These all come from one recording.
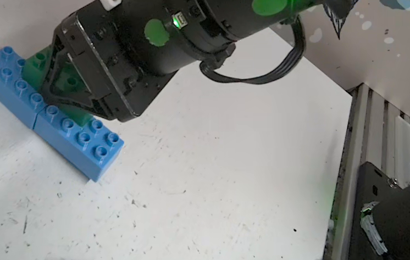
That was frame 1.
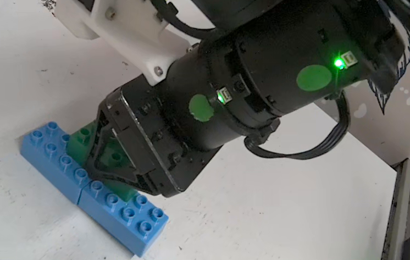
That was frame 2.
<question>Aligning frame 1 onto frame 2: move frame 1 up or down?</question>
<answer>Down</answer>
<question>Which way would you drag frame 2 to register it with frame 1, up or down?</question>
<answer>Up</answer>
